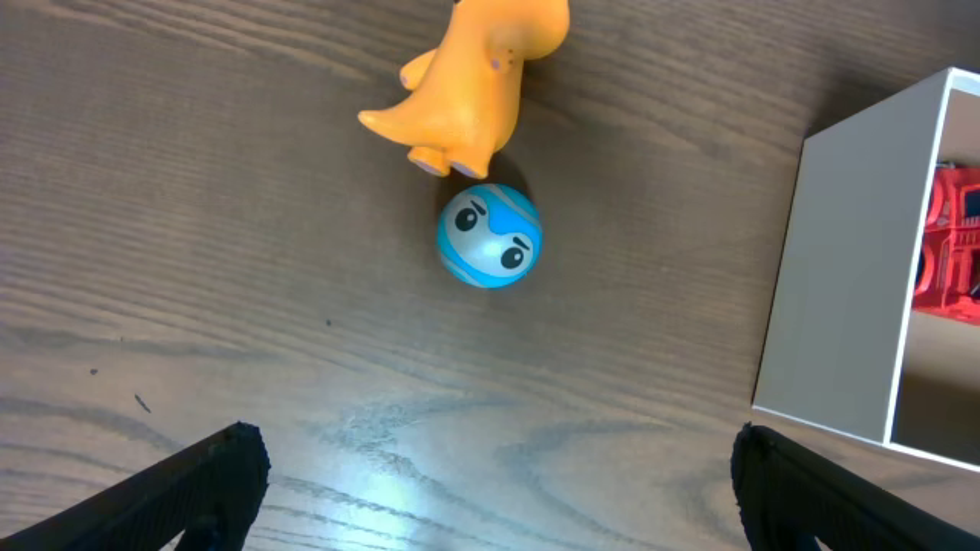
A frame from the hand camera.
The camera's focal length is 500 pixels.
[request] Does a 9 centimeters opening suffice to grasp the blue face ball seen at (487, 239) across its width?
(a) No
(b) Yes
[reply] (b)
